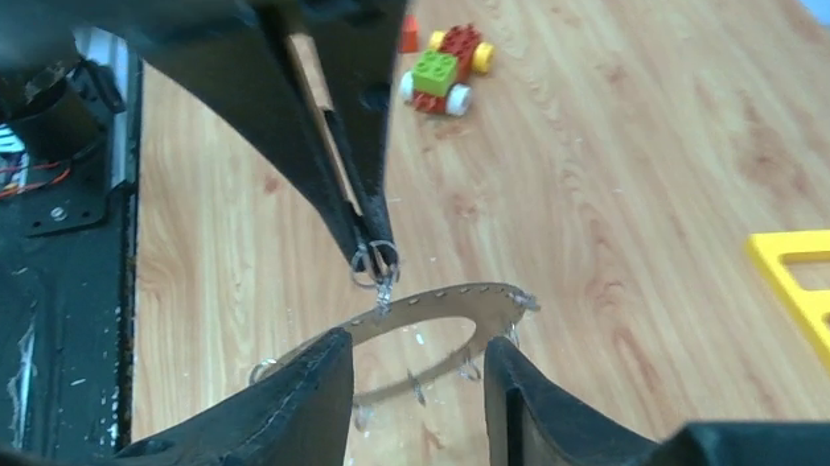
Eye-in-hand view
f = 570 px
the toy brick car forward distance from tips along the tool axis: 374 mm
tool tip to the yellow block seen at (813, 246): 425 mm
